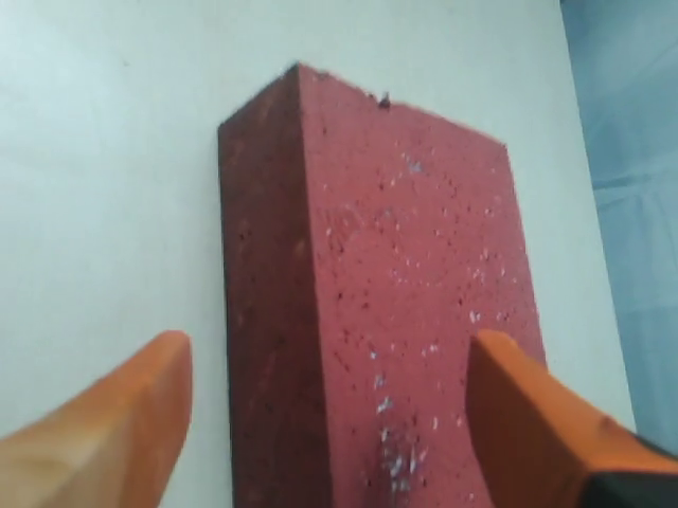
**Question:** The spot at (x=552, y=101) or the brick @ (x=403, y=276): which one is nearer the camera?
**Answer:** I'd say the brick @ (x=403, y=276).

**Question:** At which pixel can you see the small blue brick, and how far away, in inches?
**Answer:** I'd need a view that shows the small blue brick, and this one doesn't.

